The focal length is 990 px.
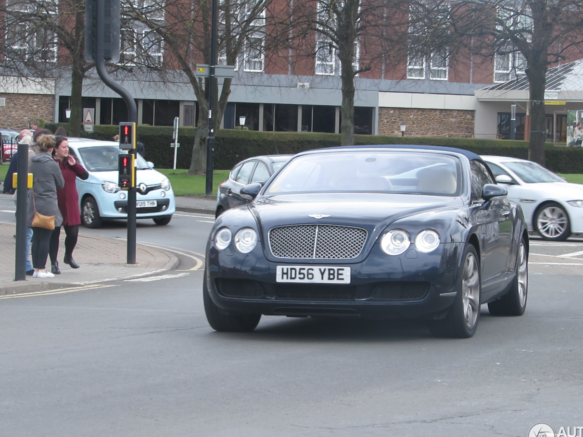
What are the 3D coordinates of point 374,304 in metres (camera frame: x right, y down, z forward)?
(0.59, 0.62, 7.07)

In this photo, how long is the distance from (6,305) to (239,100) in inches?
2101

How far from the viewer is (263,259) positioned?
718 centimetres

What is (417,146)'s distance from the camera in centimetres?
918

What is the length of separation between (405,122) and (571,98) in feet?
41.9

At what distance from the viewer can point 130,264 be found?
13559 millimetres

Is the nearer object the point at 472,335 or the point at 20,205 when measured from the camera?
the point at 472,335

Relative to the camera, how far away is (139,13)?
31560 millimetres

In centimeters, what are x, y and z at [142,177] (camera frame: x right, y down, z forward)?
(-308, -85, 2038)

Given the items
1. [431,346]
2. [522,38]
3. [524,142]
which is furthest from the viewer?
[524,142]

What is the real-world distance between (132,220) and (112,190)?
20.7ft

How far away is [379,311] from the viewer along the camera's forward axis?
712 centimetres

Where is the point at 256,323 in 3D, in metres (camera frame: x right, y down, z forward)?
(-0.29, 0.85, 7.98)

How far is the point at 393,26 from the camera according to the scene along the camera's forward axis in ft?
94.5

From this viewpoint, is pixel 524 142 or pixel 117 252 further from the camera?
pixel 524 142

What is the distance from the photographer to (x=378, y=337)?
7.67m

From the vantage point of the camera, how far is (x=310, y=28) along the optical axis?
29746mm

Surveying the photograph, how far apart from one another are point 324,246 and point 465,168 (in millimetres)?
1939

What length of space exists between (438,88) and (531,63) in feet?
126

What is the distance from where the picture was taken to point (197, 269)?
44.2 feet

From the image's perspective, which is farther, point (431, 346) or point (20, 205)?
point (20, 205)

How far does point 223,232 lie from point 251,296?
1.77ft

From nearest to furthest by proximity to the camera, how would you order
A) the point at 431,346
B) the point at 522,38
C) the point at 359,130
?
the point at 431,346 < the point at 522,38 < the point at 359,130
